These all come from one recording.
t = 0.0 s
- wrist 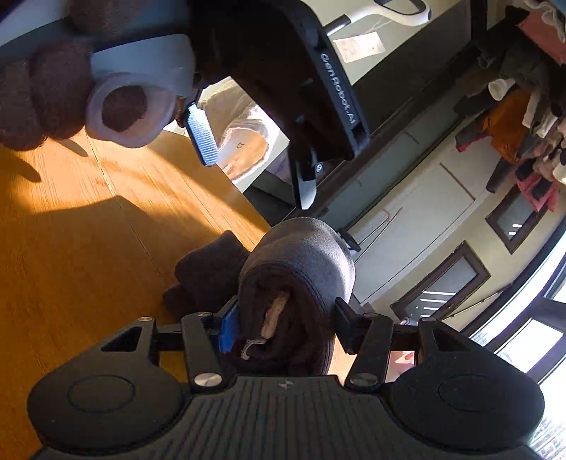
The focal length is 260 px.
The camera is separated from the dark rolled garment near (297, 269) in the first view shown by 0.12 m.
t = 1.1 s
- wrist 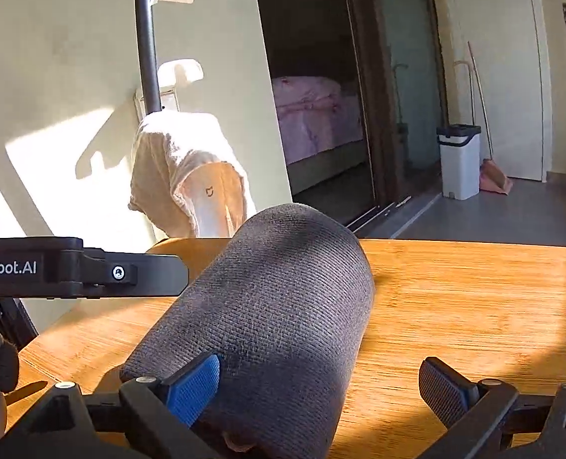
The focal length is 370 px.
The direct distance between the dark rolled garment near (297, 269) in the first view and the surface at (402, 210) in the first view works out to 2.44 m.
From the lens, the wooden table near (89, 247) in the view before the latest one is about 0.14 m away.
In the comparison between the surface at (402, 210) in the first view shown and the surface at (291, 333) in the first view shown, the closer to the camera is the surface at (291, 333) in the first view shown.
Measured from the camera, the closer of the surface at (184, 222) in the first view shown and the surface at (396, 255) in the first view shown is the surface at (184, 222) in the first view shown.
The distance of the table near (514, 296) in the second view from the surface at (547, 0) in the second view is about 2.34 m.
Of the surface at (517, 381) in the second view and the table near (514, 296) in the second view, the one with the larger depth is the table near (514, 296) in the second view.
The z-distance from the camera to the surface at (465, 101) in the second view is 2.03 m.
